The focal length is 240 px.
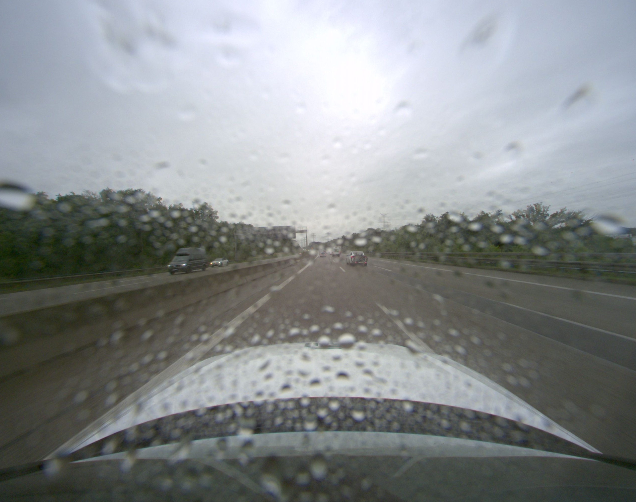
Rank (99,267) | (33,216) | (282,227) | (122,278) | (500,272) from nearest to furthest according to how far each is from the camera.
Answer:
(500,272), (122,278), (282,227), (99,267), (33,216)

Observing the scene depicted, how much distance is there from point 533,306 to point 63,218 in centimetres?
11445

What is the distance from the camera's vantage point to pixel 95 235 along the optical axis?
7483cm

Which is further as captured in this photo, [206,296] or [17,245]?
[17,245]

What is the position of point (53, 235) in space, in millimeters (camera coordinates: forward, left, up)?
(76623, 82695, 4667)

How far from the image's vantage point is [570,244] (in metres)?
68.0

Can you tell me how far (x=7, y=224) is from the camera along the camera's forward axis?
7632 cm

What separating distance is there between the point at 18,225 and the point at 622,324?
124m

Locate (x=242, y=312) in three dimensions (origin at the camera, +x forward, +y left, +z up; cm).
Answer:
(637, 197, -158)

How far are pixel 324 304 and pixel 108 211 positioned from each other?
94017 mm

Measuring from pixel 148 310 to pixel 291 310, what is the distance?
3459mm

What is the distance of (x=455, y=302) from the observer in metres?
6.88

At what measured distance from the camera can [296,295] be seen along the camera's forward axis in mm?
8623

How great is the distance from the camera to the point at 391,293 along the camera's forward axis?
8.70m

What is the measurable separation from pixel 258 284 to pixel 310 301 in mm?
5469

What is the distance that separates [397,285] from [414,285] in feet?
2.25

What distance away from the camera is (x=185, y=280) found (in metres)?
7.64

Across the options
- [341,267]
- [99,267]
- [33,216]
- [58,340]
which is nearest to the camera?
[58,340]

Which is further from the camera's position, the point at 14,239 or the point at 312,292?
the point at 14,239

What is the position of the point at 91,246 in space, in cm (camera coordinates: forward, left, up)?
(7183, 6646, 131)

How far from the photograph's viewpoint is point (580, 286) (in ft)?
29.5

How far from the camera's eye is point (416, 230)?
51451 mm

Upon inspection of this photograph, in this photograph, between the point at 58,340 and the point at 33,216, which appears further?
the point at 33,216
